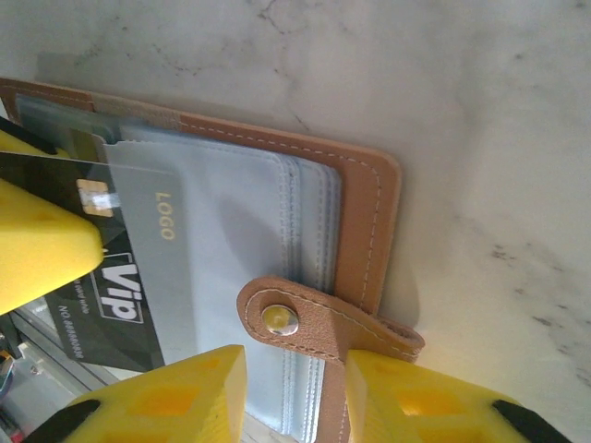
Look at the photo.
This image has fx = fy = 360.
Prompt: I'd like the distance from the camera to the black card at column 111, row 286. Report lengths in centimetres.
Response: Maybe 11.8 cm.

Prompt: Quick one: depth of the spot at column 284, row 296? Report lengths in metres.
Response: 0.087 m, roughly.

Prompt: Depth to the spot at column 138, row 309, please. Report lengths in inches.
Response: The depth is 4.8 in.

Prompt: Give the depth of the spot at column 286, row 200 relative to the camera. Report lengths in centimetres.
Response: Its depth is about 8.0 cm.

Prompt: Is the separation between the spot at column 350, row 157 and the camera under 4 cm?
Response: No

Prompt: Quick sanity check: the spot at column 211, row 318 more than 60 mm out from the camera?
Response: Yes

